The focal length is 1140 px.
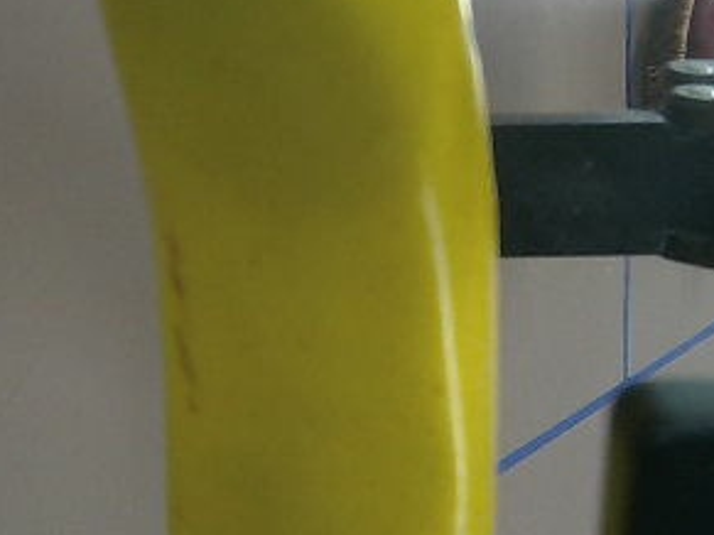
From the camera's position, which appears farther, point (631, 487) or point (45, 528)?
point (45, 528)

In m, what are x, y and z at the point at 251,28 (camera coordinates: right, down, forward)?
(-0.011, -0.024, 0.115)

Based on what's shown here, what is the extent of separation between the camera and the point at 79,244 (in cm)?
46.5

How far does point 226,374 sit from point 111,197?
36.8 cm

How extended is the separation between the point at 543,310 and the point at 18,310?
18.85 inches

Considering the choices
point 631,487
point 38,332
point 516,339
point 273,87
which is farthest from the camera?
point 516,339

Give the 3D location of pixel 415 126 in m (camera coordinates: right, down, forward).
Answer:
(0.006, -0.015, 0.120)

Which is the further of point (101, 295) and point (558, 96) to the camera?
point (558, 96)

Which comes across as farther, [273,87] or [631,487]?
[631,487]

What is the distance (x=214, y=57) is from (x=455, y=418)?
4.6cm

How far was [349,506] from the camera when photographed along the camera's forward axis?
123 mm

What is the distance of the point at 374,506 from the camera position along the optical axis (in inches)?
4.86

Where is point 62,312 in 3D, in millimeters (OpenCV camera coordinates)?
(-121, 19, 461)

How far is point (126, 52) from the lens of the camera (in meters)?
0.12

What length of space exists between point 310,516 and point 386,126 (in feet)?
0.14

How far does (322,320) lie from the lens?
0.12 m

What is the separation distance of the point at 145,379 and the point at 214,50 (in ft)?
1.33

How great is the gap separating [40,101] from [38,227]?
0.165 feet

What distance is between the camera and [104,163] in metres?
0.47

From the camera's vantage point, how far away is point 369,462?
123mm

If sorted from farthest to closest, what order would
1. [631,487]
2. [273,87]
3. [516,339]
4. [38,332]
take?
[516,339] → [38,332] → [631,487] → [273,87]

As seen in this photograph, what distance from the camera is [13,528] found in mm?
452

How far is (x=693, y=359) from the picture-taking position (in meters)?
1.11
